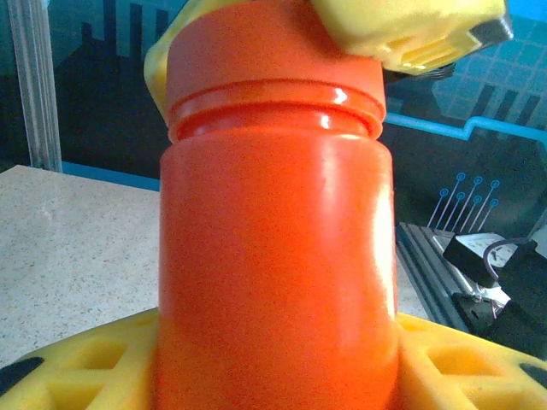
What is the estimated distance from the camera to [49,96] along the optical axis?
59.4cm

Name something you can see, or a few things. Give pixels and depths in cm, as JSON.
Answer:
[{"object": "orange bottle", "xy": [273, 256], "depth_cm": 5.3}]

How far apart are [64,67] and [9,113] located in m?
0.120

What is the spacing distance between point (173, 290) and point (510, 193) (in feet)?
2.580

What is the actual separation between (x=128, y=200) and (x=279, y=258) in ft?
1.891

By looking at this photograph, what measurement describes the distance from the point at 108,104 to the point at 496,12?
2.186 ft

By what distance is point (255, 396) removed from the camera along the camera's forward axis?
5.3 cm

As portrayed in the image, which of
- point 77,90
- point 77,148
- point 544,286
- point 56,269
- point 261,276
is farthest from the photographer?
point 77,148

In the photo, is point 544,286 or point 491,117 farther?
point 491,117

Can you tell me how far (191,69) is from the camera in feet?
0.199

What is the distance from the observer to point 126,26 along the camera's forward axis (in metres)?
0.551

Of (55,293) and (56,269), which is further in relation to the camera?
(56,269)

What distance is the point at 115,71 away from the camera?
22.95 inches

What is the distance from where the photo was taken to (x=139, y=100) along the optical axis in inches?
23.84

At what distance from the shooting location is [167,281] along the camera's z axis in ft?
0.200

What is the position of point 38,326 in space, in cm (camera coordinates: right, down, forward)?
(-23.6, 12.3, 33.0)

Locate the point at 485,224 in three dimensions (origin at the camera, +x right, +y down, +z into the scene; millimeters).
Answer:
(451, 42, 700)

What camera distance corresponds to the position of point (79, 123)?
62.8cm
